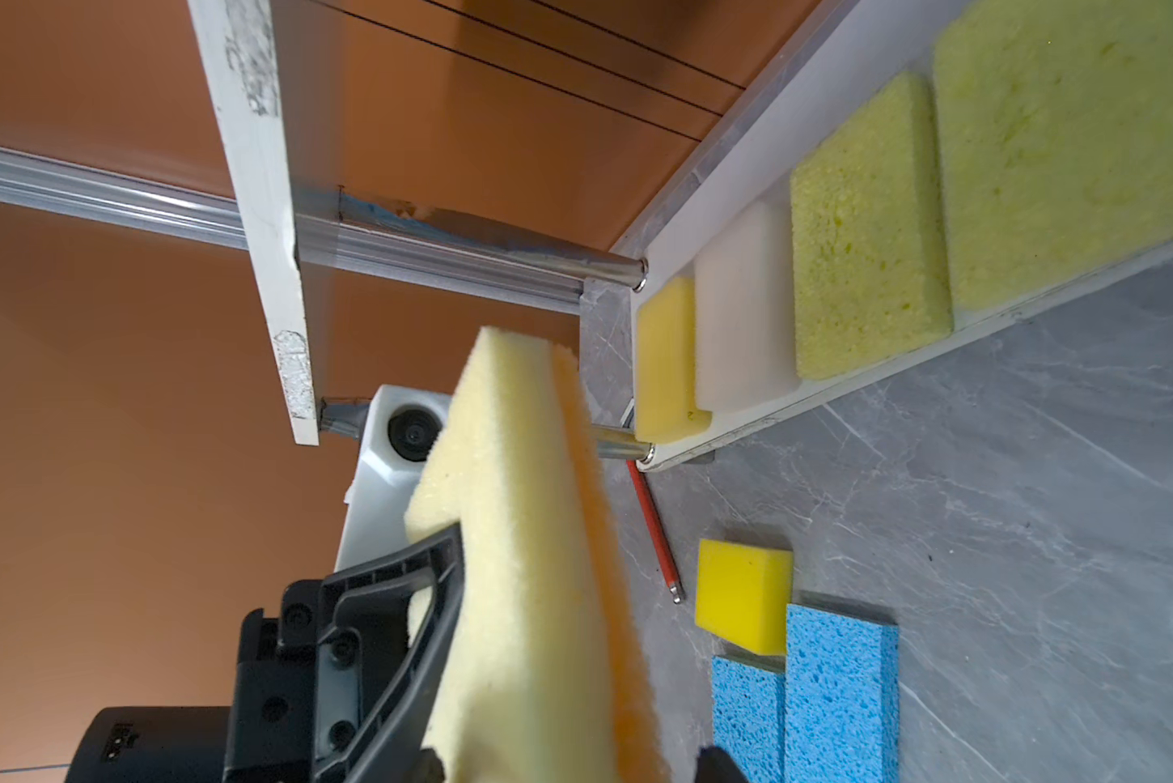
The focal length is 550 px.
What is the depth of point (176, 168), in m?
0.66
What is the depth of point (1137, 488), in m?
0.23
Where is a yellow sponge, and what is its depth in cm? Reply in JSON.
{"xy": [745, 594], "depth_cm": 41.2}
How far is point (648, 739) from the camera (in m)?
0.09
